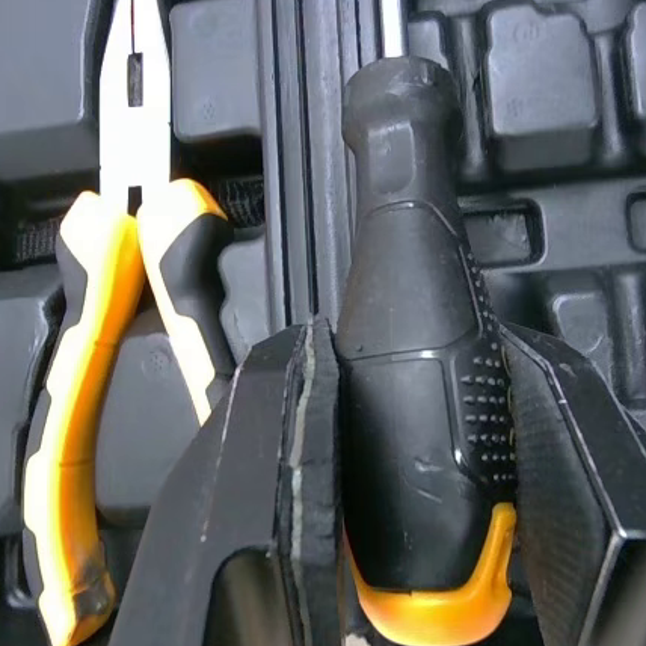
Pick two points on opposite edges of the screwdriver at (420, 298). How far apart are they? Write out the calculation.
Real size ≈ 2.2 cm
Edges: (344, 302), (487, 296)
Size in pixels = √((487 - 344)² + (302 - 296)²) = 143 px
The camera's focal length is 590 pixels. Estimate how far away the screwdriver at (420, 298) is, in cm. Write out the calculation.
Depth = focal length · real size / size in pixels = 590 · 2.2 / 143 = 9.1 cm
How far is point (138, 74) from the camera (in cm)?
12.8
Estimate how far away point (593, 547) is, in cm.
6.0
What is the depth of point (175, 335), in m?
0.121
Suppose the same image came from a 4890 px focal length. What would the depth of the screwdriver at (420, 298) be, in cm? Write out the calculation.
Depth = focal length · real size / size in pixels = 4890 · 2.2 / 143 = 75.2 cm
